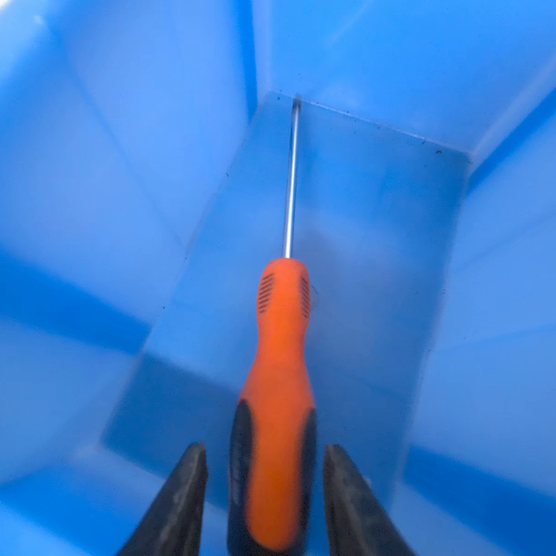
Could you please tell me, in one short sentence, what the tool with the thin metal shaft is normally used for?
It is a screwdriver, normally used for turning screws.

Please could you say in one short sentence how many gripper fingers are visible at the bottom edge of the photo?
Two gripper fingers are visible.

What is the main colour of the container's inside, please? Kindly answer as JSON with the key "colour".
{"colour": "blue"}

Would a 10 millimetres advance of the TCP along its approach vector fall short of the blue bin @ (549,242)? (Y/N)
Y

how much to move the arm left or right and up or down so it lines up with the blue bin @ (549,242)
Answer in millimetres. A rough figure will do. Say it as you would aloud.
ninety-two millimetres to the right, fifty-three millimetres up

